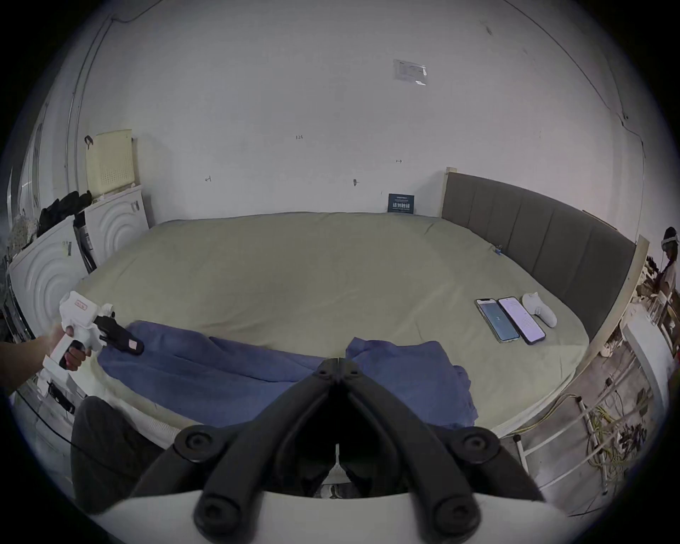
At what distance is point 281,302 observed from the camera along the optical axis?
0.434m

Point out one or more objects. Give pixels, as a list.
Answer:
- headboard (533,236)

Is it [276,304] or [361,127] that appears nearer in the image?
[276,304]

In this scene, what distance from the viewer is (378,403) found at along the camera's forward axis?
2.66 inches

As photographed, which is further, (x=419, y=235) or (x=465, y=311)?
(x=419, y=235)

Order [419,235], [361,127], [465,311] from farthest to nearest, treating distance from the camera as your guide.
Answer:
[361,127] > [419,235] > [465,311]

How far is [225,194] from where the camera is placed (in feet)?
3.698

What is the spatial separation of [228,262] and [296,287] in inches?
10.95

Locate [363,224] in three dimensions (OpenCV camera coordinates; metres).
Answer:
(0.113, -0.232, 0.944)

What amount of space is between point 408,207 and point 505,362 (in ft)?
3.740

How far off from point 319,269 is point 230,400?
0.407m

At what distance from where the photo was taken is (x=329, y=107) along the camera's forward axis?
913 mm

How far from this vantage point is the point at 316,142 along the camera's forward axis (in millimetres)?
1019

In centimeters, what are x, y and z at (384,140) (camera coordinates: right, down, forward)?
(26.5, -79.3, 102.4)

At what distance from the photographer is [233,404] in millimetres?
205

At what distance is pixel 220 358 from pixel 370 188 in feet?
3.896

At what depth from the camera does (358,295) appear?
467 mm

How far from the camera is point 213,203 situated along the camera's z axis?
1.145 m
